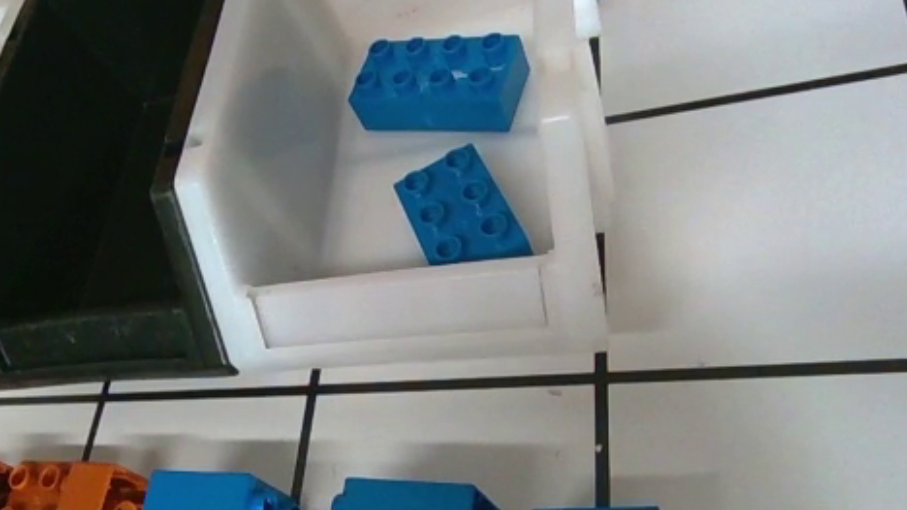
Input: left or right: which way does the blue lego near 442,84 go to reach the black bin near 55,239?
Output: Left
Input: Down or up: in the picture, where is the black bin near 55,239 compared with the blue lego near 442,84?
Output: Down
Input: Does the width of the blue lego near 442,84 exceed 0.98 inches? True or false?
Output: True
